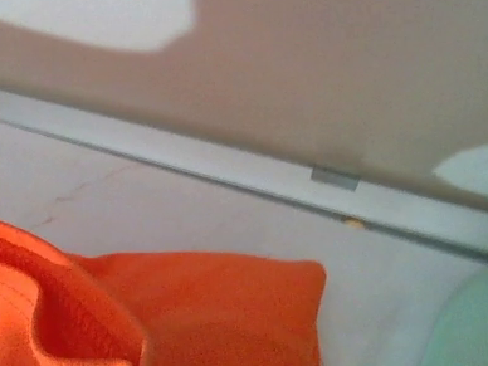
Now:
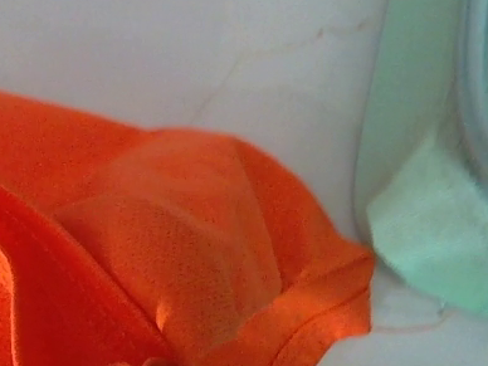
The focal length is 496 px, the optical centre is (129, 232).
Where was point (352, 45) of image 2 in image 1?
out of view
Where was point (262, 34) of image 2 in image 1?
out of view
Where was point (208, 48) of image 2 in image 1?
out of view
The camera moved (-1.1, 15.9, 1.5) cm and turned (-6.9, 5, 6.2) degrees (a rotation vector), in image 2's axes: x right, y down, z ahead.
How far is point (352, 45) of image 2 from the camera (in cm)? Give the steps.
Match in image 1: out of view, so can't triangulate
Depth ≈ 21.0 cm
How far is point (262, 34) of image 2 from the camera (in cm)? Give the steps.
Match in image 1: out of view, so can't triangulate
Depth ≈ 21.5 cm
